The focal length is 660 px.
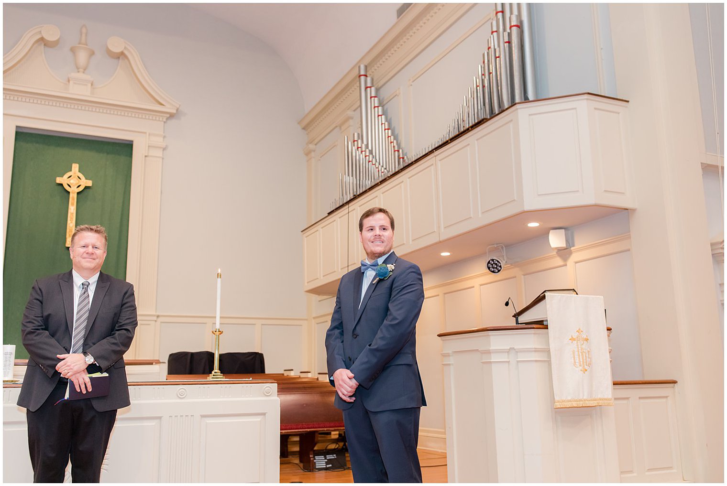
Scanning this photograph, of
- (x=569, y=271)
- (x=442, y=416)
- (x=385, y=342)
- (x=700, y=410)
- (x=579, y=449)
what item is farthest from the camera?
(x=442, y=416)

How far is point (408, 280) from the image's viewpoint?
286 centimetres

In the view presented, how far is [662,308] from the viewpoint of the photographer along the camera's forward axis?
4.92m

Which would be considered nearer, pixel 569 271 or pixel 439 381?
pixel 569 271

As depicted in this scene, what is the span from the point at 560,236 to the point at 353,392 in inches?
146

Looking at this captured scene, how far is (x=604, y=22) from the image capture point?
5766mm

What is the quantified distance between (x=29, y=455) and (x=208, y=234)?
23.1 ft

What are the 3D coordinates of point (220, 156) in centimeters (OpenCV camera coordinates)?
(-225, -136, 1045)

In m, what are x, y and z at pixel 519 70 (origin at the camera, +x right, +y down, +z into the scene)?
(1.38, -1.54, 5.88)

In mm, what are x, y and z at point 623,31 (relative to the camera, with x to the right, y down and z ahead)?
(2169, -1765, 5508)

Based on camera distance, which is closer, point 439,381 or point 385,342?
point 385,342

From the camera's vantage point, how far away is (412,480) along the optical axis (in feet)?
8.58

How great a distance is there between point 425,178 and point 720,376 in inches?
127

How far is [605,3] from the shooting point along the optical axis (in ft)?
19.0

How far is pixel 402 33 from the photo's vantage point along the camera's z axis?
830 cm

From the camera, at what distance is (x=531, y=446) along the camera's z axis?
12.4 ft

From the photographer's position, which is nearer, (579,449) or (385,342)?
(385,342)

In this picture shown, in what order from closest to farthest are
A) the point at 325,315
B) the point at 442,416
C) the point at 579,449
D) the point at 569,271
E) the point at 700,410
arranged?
the point at 579,449
the point at 700,410
the point at 569,271
the point at 442,416
the point at 325,315

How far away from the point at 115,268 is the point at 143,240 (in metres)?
0.56

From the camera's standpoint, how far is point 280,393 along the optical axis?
6.13m

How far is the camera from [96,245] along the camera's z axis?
3113 mm

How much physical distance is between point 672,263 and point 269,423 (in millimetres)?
3137

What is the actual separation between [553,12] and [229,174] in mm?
5855
